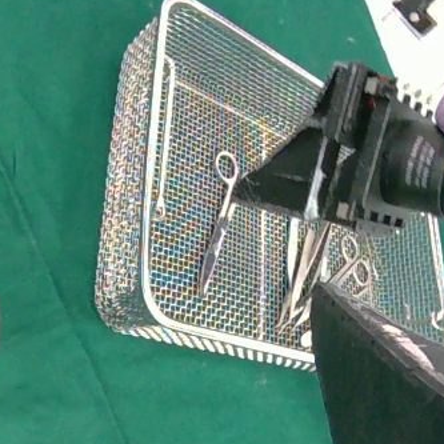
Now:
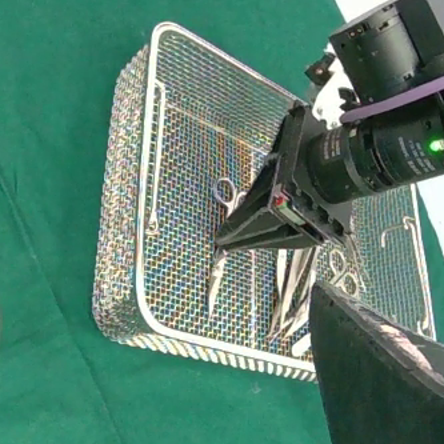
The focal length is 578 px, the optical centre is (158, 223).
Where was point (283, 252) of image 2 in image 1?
[294, 238]
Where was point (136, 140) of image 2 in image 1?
[143, 120]
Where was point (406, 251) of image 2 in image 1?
[421, 238]
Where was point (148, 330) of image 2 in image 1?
[153, 321]
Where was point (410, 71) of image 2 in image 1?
moved
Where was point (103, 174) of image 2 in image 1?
[107, 154]
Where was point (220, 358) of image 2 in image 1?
[227, 349]
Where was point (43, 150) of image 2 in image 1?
[44, 128]
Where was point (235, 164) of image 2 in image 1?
[246, 145]
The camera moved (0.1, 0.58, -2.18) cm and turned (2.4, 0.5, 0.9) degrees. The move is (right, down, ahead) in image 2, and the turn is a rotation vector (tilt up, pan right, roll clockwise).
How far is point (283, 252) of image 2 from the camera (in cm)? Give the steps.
Same point in image 1: (294, 238)
Lens distortion: small
Corrected for the turn = (294, 238) rotated by (-2.4, -0.5, -0.9) degrees = (289, 260)
Disparity in y = 260 − 252 = 8 px, too small to triangulate
Depth ≈ 54.3 cm
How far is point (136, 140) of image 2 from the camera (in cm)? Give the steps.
Same point in image 1: (143, 120)
Lens distortion: small
Corrected for the turn = (143, 120) rotated by (-2.4, -0.5, -0.9) degrees = (137, 145)
Disparity in y = 145 − 140 = 5 px, too small to triangulate
Depth ≈ 41.5 cm
